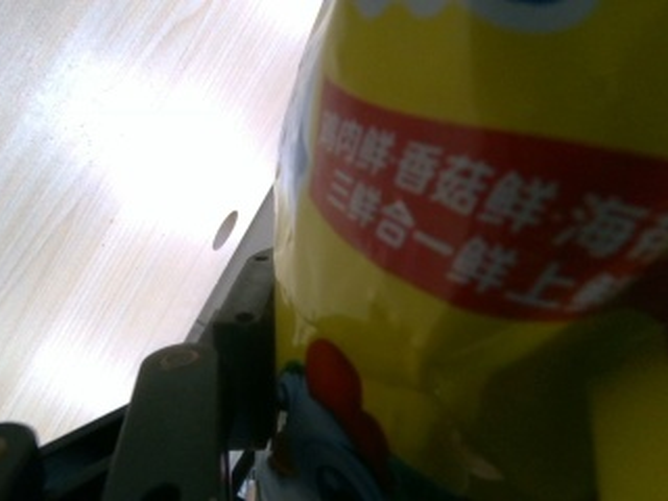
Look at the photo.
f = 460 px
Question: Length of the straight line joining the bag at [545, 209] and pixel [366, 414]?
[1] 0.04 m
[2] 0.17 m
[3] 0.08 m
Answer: 1

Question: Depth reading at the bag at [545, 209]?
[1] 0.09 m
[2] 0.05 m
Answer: 2

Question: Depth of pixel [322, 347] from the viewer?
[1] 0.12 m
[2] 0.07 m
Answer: 2

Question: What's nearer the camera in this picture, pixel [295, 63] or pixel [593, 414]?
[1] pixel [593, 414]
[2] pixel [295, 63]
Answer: 1

